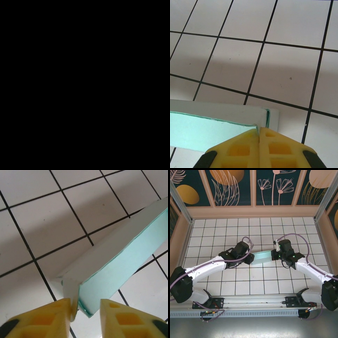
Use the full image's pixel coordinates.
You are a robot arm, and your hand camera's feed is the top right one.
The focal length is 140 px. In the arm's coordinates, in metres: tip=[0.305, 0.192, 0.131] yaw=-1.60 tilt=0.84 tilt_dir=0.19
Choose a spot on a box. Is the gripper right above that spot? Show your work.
Box: pixel (185, 129)
Spot straight below the gripper: (279, 135)
Gap right in the image ≈ -0.070 m
Gap up in the image ≈ 0.007 m
Image right, in the arm's axes = (cos(yaw), sin(yaw)) = (cos(-1.60), sin(-1.60)) = (-0.029, -1.000)
Image up, in the arm's axes = (-sin(yaw), cos(yaw)) = (1.000, -0.029)
Move = gap right * image right + gap up * image up = -0.070 * (-0.029, -1.000) + 0.007 * (1.000, -0.029) = (0.009, 0.070) m
Target = tip + move = (0.305, 0.192) + (0.009, 0.070) = (0.314, 0.262) m
Length of the move = sqrt(0.009^2 + 0.070^2) = 0.071 m
Lined up (within 0.02 m)? 0.071 >= 0.02, so no
